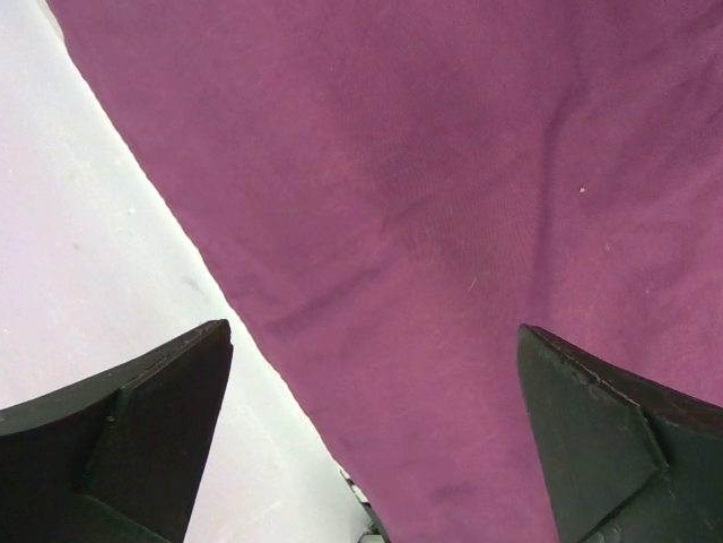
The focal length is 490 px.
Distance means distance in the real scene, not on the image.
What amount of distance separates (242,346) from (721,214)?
40.2cm

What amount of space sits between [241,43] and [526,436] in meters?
0.309

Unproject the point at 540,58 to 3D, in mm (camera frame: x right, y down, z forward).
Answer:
(82, -98, 220)

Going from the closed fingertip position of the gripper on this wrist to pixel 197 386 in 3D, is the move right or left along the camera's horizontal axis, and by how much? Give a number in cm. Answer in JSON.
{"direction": "left", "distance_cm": 4.4}

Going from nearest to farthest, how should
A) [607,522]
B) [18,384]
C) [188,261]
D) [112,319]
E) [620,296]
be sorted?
1. [607,522]
2. [620,296]
3. [18,384]
4. [112,319]
5. [188,261]

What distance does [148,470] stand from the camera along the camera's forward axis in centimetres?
9.8

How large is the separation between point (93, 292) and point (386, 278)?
258 mm

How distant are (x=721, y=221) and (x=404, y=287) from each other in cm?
17.3

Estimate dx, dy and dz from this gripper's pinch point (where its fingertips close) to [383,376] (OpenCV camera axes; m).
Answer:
(0.013, 0.058, 0.211)

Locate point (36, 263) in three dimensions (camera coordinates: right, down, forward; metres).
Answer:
(-0.254, -0.007, 0.390)

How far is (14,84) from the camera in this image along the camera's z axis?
16.33 inches

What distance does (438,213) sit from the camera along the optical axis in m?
0.281

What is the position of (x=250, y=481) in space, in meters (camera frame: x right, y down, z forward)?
(-0.103, 0.195, 0.456)

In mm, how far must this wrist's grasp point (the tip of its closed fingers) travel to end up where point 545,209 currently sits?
142

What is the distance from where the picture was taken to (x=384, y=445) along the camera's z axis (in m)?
0.392

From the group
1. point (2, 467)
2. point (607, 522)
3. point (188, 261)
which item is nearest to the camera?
point (2, 467)

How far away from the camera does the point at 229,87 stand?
323 millimetres

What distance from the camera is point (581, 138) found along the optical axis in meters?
0.224

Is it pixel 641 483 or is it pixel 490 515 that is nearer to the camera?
pixel 641 483

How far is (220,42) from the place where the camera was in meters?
0.312

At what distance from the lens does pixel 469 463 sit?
353 millimetres

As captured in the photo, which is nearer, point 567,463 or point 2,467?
point 2,467

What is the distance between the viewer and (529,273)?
0.266 m

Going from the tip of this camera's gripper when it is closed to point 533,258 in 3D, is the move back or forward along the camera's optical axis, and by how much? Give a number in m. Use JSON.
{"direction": "forward", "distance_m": 0.112}

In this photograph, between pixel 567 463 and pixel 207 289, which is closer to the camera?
pixel 567 463

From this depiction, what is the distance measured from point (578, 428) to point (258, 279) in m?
0.312

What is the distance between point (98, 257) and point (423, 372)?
29.4cm
